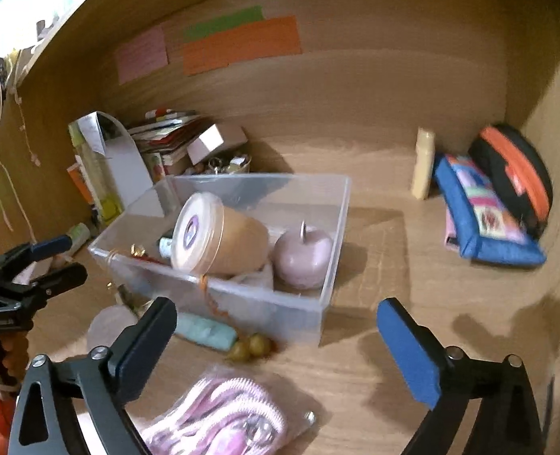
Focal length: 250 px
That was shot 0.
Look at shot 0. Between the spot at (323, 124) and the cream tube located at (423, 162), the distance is 0.160 meters.
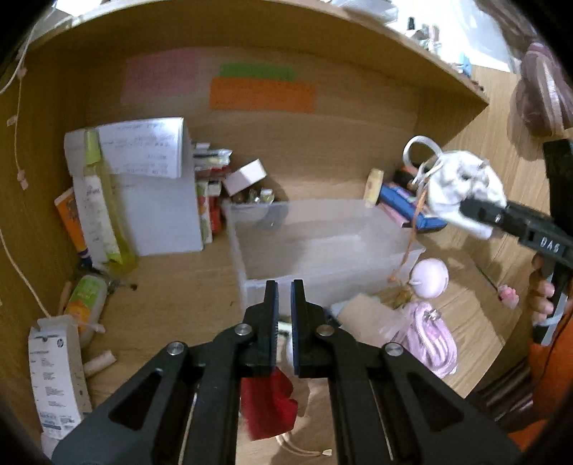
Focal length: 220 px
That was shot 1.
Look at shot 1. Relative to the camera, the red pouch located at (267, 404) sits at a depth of 0.119 meters.
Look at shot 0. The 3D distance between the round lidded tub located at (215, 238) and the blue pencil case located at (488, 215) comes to 0.258 meters.
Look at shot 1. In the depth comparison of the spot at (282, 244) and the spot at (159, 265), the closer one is the spot at (159, 265).
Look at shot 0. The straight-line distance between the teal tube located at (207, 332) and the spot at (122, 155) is 0.322 meters.
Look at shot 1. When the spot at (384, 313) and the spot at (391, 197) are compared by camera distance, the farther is the spot at (391, 197).
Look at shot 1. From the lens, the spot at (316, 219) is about 0.379 meters away.
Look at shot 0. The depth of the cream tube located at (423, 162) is 0.286 meters.
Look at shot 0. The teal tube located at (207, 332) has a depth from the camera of 0.197 meters.
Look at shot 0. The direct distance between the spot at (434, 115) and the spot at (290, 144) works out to 0.235 meters.
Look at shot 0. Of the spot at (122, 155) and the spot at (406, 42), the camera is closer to the spot at (406, 42).
